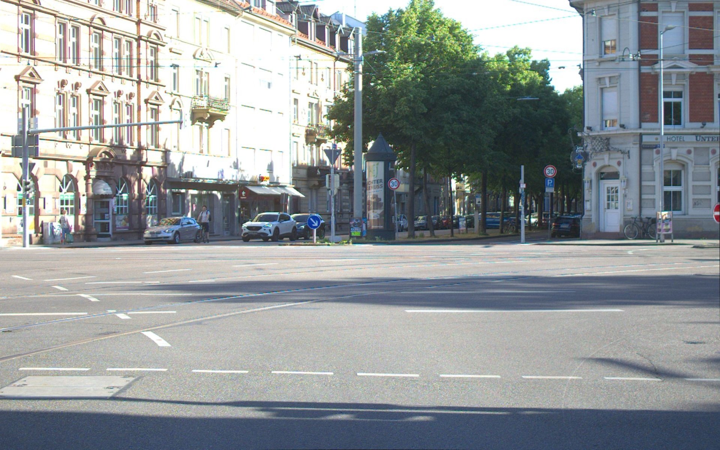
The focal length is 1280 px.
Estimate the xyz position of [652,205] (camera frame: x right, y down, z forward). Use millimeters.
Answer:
(13195, -649, 57443)

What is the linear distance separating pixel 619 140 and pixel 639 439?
51621mm

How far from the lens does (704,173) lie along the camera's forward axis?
57.5 meters

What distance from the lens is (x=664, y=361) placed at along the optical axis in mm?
12186

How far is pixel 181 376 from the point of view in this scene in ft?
34.8

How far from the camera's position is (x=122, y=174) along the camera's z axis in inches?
2747

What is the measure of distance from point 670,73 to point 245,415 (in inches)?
2022

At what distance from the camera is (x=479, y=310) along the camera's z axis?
1733 cm

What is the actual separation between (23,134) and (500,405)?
176 feet

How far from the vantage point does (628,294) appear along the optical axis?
1994cm

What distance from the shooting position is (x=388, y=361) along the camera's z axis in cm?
1195

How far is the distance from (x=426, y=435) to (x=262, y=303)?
978cm

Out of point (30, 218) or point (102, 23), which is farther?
point (102, 23)

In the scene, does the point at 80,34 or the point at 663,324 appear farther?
the point at 80,34

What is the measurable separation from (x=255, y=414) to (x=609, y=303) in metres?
10.6

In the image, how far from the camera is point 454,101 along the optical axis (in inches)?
2702

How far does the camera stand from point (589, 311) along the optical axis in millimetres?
17298

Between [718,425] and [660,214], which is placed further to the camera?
[660,214]

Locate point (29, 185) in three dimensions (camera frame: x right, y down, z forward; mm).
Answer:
(-15531, -1631, 60852)

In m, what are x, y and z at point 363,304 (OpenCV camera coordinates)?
(0.08, 1.17, 18.04)

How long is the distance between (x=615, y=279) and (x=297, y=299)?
718 cm

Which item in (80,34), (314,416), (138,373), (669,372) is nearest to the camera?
(314,416)

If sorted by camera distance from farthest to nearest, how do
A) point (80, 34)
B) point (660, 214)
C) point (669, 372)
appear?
point (80, 34) > point (660, 214) > point (669, 372)
